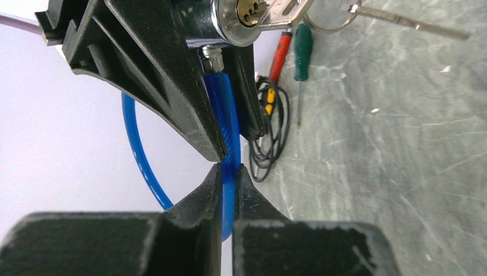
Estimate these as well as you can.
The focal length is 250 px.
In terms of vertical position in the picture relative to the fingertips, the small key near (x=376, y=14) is further up.
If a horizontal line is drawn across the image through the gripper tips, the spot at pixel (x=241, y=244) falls below it.
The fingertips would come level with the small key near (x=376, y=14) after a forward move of 18.6 centimeters.
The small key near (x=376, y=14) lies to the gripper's right.
